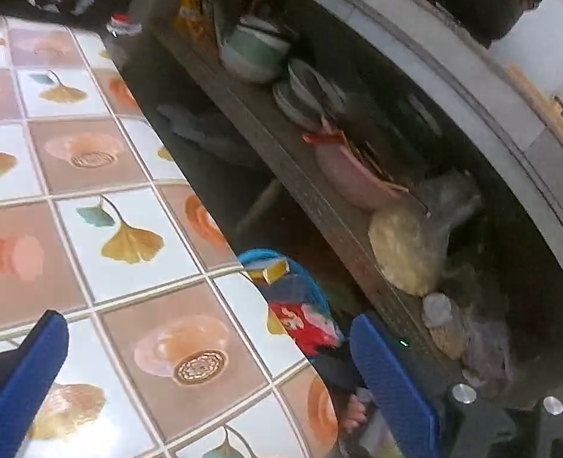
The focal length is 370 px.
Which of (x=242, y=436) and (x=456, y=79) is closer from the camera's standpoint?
(x=242, y=436)

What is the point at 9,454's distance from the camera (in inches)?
2.12

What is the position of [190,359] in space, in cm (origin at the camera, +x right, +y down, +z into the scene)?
(-5.7, 8.7, 22.4)

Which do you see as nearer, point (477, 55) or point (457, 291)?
point (477, 55)

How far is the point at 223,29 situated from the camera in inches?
34.79

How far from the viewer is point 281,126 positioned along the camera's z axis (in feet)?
2.673

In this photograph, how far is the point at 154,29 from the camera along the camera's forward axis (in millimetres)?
895

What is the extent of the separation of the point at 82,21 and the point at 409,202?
1086 mm

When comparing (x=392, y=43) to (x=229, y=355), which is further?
(x=392, y=43)

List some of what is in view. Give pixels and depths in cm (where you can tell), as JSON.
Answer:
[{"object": "low shelf", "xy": [325, 187], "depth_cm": 75.0}, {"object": "grey counter", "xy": [472, 75], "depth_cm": 43.4}, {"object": "basket", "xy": [264, 257]}, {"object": "red bag", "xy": [309, 324], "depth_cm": 69.2}]

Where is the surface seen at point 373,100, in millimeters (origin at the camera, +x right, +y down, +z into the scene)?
(254, -333, 909)

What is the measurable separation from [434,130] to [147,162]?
30.00 inches

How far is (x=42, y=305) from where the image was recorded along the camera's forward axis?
18.4cm

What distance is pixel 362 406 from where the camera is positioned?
0.415m

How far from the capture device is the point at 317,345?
0.649 metres

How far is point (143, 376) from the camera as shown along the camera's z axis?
198mm

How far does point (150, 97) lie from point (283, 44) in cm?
54.0

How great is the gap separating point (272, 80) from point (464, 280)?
0.665m
